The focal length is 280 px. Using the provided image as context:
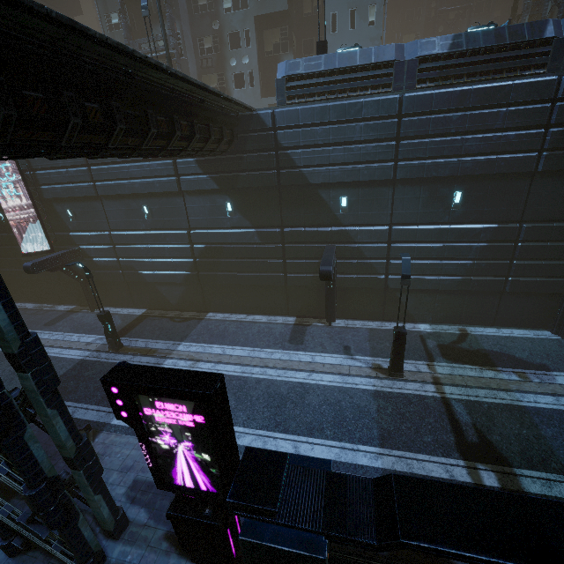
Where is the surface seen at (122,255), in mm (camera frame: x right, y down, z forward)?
(-11052, -1868, 19594)

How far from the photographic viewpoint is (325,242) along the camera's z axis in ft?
53.6

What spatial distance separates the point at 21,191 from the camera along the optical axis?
63.5 ft

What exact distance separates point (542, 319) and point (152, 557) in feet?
66.0

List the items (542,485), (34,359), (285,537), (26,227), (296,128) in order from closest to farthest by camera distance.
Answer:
(285,537)
(34,359)
(542,485)
(296,128)
(26,227)

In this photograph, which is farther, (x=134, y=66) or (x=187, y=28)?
(x=187, y=28)

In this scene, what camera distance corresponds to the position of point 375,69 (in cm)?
1299

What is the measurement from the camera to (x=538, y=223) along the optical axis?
13.6 meters

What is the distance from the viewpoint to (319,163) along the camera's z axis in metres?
14.5

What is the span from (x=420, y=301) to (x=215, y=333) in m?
12.5

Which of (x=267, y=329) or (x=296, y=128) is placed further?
(x=267, y=329)

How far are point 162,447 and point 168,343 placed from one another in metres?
11.8

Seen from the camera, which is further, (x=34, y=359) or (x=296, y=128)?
(x=296, y=128)

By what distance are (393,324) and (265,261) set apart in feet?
28.5

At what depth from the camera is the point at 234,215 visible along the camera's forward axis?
664 inches

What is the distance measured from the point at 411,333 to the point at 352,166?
981 cm

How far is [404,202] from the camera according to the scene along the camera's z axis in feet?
47.9

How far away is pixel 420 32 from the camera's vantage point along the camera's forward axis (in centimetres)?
3953

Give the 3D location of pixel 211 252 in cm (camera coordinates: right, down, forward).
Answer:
(-453, -188, 1800)

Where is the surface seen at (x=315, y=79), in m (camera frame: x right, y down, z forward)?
(1.63, -9.70, 13.53)

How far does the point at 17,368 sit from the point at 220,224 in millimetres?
12898

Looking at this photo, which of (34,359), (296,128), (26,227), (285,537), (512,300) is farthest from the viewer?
(26,227)

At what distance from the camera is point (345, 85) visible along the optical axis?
525 inches
